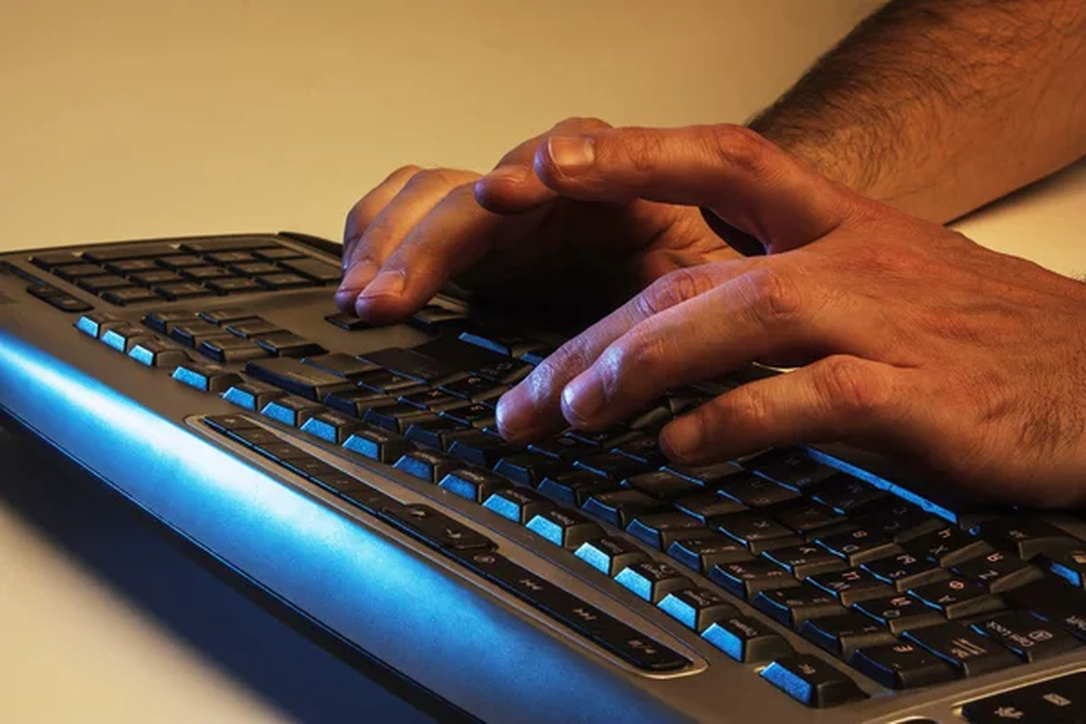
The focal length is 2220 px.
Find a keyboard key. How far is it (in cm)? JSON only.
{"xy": [435, 527], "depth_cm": 64.3}
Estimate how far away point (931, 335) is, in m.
0.740
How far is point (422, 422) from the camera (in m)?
0.730
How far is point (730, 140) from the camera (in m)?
0.797
